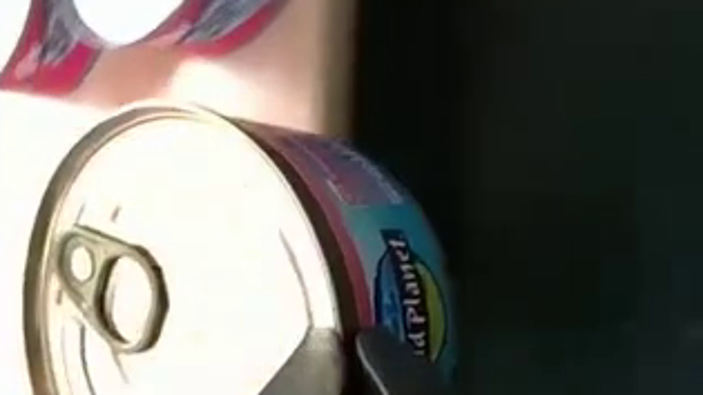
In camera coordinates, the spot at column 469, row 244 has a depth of 22 cm.
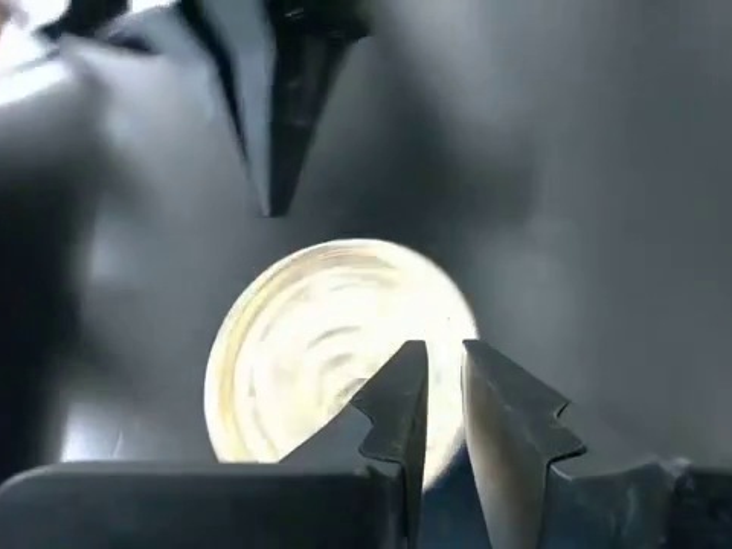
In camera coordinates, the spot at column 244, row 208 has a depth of 25 cm.
